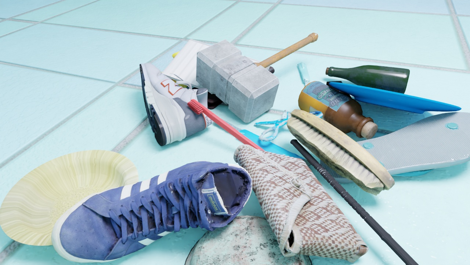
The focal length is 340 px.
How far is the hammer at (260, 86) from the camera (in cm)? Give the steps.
Edge pixels: (196, 80), (317, 34)
Real size across the line of sight ≈ 28.4 cm
Apparent size = √((317 − 196)² + (80 − 34)²) = 129 px
Depth = focal length × real size / apparent size = 340 × 28.4 / 129 = 74.9 cm
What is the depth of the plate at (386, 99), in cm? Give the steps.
Edge pixels: (327, 83), (459, 109)
Real size across the line of sight ≈ 25.0 cm
Apparent size = √((459 − 327)² + (109 − 83)²) = 135 px
Depth = focal length × real size / apparent size = 340 × 25.0 / 135 = 63.0 cm
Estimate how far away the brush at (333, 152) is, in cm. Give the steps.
Edge pixels: (290, 113), (388, 189)
Real size across the line of sight ≈ 18.9 cm
Apparent size = √((388 − 290)² + (189 − 113)²) = 124 px
Depth = focal length × real size / apparent size = 340 × 18.9 / 124 = 51.8 cm
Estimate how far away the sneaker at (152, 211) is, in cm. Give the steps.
Edge pixels: (52, 242), (251, 180)
Real size across the line of sight ≈ 25.0 cm
Apparent size = √((251 − 52)² + (242 − 180)²) = 208 px
Depth = focal length × real size / apparent size = 340 × 25.0 / 208 = 40.9 cm
